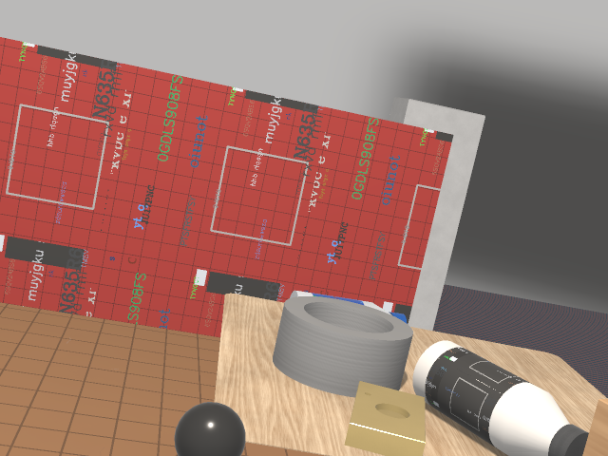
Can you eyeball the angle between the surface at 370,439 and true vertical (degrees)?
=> 0
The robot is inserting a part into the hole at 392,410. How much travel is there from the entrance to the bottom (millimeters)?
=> 5
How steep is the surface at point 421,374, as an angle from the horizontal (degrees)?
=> 88
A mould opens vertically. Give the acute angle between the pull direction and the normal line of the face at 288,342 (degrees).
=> 90
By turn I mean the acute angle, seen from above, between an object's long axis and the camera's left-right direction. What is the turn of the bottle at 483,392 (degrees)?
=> 57
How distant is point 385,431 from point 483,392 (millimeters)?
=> 90
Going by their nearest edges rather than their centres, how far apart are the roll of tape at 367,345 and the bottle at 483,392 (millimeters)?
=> 15
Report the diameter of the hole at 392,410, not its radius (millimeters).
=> 25
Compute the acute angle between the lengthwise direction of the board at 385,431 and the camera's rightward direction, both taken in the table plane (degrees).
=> 82
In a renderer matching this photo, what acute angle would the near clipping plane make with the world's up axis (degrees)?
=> 9
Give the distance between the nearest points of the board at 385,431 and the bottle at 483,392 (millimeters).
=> 8
